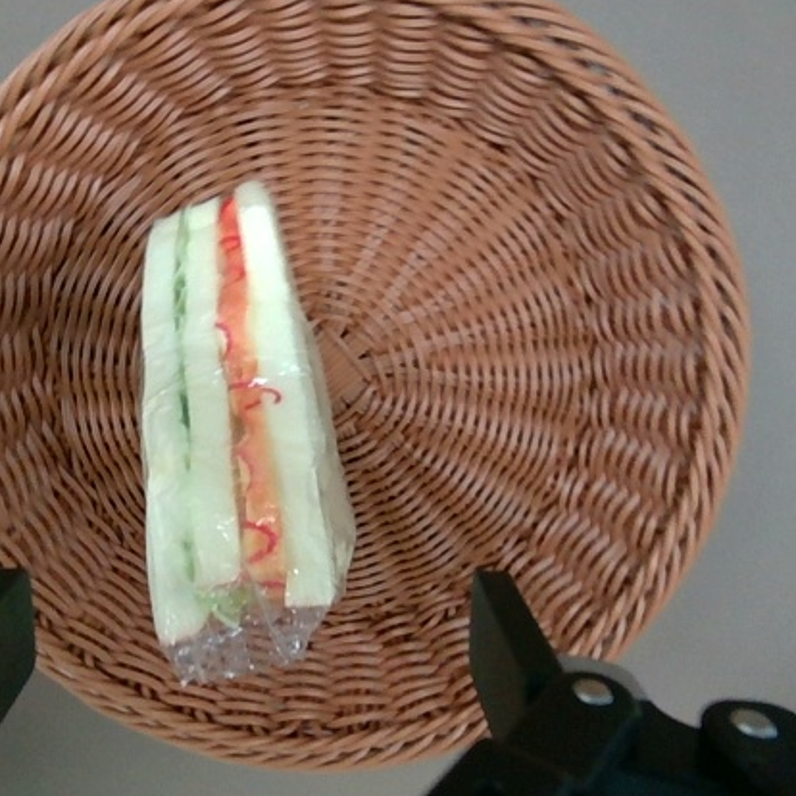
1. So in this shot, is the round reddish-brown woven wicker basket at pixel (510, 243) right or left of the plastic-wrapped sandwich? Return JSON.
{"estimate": "right"}
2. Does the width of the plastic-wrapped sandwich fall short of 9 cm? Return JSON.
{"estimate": true}
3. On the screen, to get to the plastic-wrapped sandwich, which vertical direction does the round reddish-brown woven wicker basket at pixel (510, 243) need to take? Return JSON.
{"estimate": "down"}
